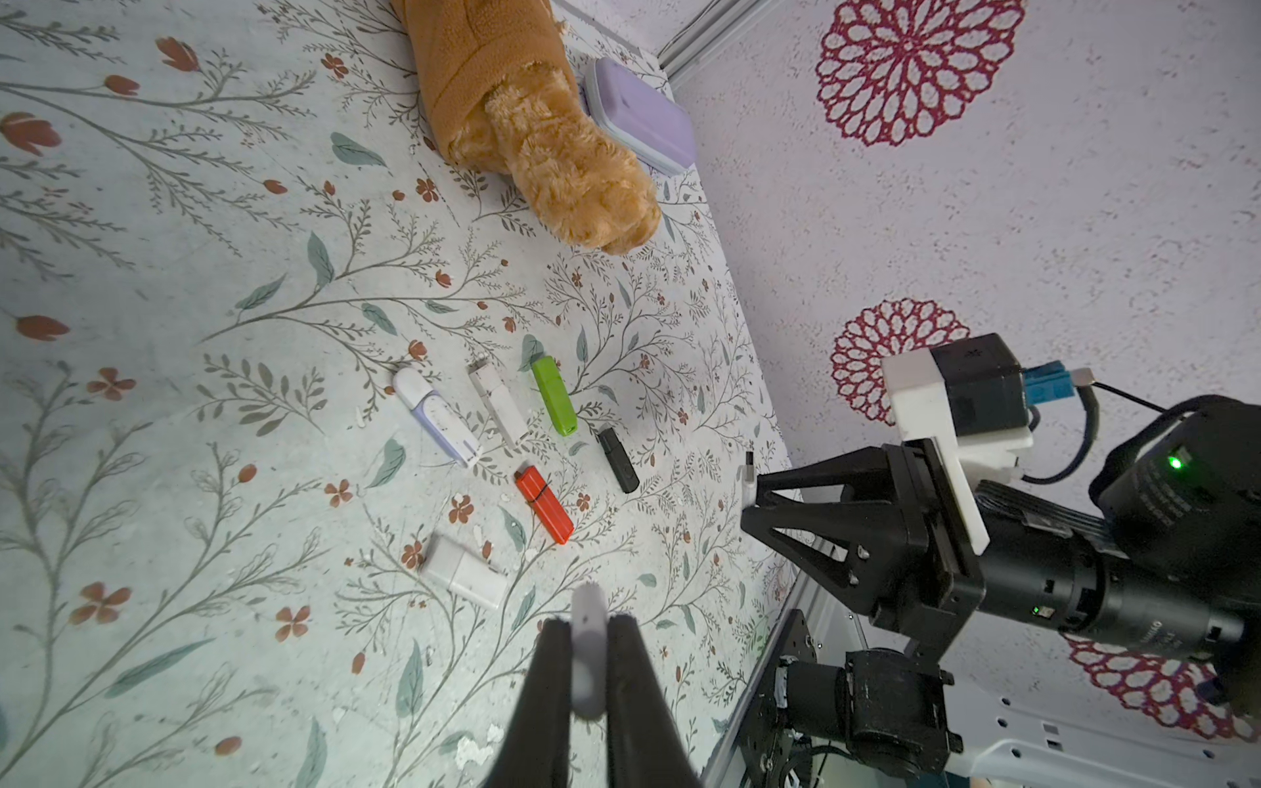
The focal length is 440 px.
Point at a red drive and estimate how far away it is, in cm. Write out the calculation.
Location: (532, 485)
Edges: (522, 470), (568, 539)
Size in pixels = √((568 − 522)² + (539 − 470)²) = 83 px
Physical size ≈ 5.9 cm
Distance = focal length × physical size ÷ size in pixels = 440 × 5.9 ÷ 83 = 31.3 cm
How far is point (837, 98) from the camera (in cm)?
61.7
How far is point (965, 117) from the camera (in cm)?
54.6
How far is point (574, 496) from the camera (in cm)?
34.7
